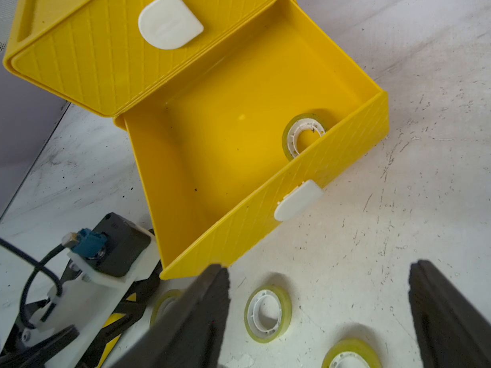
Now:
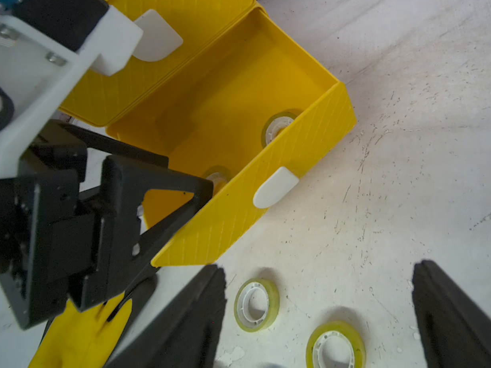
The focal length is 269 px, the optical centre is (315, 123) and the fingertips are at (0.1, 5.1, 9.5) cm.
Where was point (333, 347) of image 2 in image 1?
[349, 367]
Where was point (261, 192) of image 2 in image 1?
[283, 205]
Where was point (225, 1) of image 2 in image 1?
out of view
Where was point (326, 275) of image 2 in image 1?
[343, 289]
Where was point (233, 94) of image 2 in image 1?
[250, 87]
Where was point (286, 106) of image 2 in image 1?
[312, 106]
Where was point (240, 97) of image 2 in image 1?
[258, 91]
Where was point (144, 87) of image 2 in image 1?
[156, 77]
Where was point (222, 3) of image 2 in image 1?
out of view
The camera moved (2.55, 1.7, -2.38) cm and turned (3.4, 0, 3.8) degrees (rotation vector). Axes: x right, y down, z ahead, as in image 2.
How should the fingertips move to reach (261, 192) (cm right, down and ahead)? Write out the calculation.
In image 1: (283, 205)
Lens distortion: small
Without the rotation = (283, 205) rotated by (-3.4, 0, -3.8) degrees = (288, 225)
Shift in y = 225 - 192 = 33 px
Pixels from centre = 225 - 123 = 102 px
Depth = (focal length * move down - pixels from centre * move ahead) / shift = (269 * 1.7 - 102 * (-2.38)) / 33 = (457.3 - (-242.76)) / 33 = 700.06 / 33 = 21.2 cm
Right of the camera: about -4.3 cm
Down from the camera: about 5.1 cm
Offset = (right, down, depth) - fingertips = (-4.3, 5.1, 21.2) - (0.1, 5.1, 9.5) = (-4.4, 0.0, 11.7) cm
Between the fingers? no
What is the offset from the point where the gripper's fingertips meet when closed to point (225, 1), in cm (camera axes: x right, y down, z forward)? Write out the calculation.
In image 1: out of view, so can't triangulate
Estimated depth: about 24.3 cm
Right of the camera: about -8.2 cm
Down from the camera: about -10.3 cm
Offset = (right, down, depth) - fingertips = (-8.2, -10.3, 24.3) - (0.1, 5.1, 9.5) = (-8.3, -15.4, 14.8) cm
Between the fingers? no
